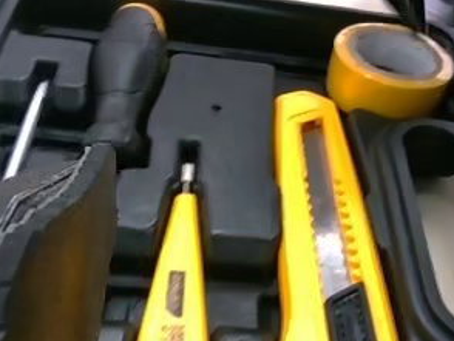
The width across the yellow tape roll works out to 0.04 metres.
